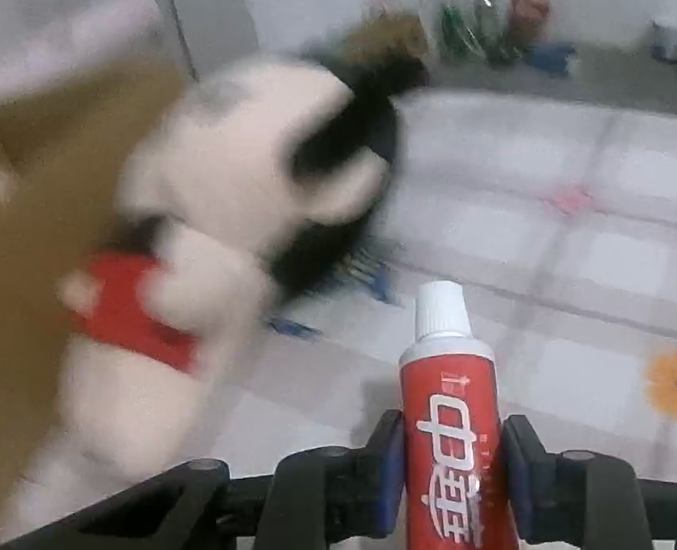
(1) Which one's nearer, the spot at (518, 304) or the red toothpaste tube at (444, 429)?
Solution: the red toothpaste tube at (444, 429)
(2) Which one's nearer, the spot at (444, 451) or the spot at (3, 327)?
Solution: the spot at (444, 451)
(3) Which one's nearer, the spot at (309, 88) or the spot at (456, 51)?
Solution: the spot at (309, 88)
